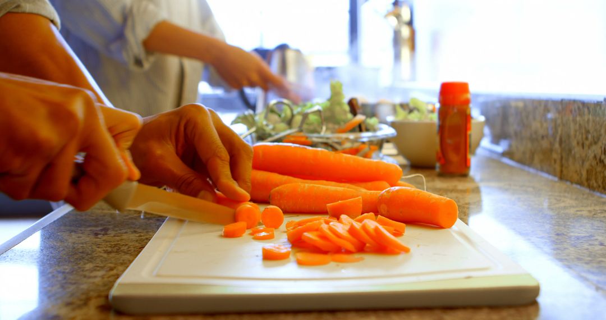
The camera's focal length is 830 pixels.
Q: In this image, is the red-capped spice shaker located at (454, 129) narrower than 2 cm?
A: Nope
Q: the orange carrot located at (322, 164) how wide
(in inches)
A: 1.2 in
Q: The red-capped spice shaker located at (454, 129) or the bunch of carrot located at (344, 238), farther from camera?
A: The red-capped spice shaker
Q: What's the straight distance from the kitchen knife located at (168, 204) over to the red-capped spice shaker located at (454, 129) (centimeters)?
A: 43.9 cm
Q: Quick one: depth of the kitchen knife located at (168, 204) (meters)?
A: 0.725 m
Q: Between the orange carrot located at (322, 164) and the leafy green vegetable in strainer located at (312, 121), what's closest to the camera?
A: The orange carrot
